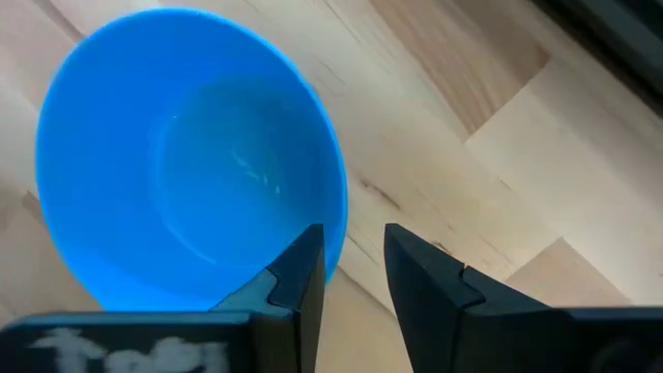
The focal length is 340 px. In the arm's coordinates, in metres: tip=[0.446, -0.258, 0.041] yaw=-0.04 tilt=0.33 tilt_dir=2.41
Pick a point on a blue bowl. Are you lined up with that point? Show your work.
Blue bowl: pixel (192, 172)
Going straight down, the gripper lands at: (378, 212)
Error right in the image ≈ -0.091 m
Error up in the image ≈ 0.015 m
Image right, in the arm's axes = (cos(yaw), sin(yaw)) = (cos(-0.04), sin(-0.04)) = (0.999, -0.040)
Image up, in the arm's axes = (-sin(yaw), cos(yaw)) = (0.040, 0.999)
Move = error right × image right + error up × image up = -0.091 × (0.999, -0.040) + 0.015 × (0.040, 0.999) = (-0.090, 0.019) m
New position = tip + move = (0.446, -0.258) + (-0.090, 0.019) = (0.356, -0.239) m
Distance to move = √((-0.090)² + 0.019²) = 0.092 m
Lined up (within 0.02 m)? 0.092 ≥ 0.02, so no
